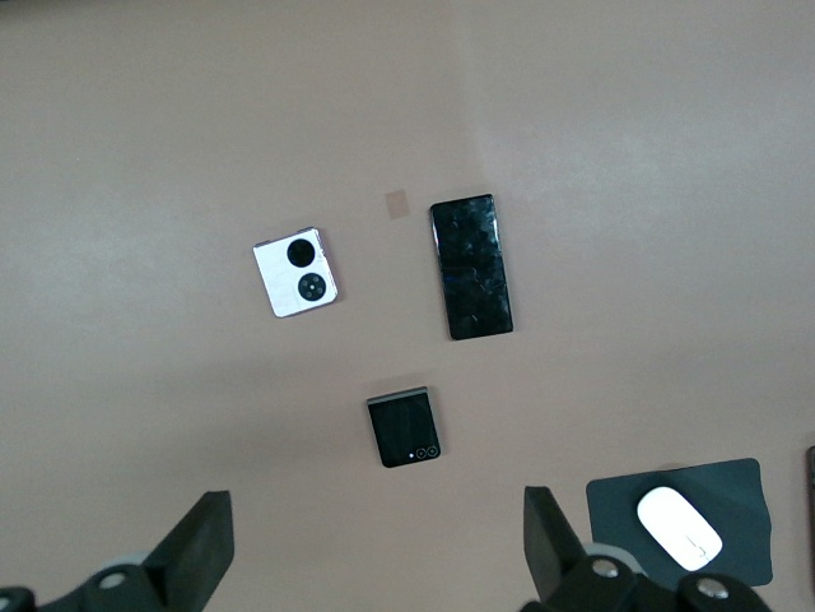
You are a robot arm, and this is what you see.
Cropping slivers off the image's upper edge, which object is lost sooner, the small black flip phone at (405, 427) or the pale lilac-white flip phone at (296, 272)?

the pale lilac-white flip phone

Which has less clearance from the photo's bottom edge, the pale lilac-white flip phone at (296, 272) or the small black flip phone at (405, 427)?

the small black flip phone

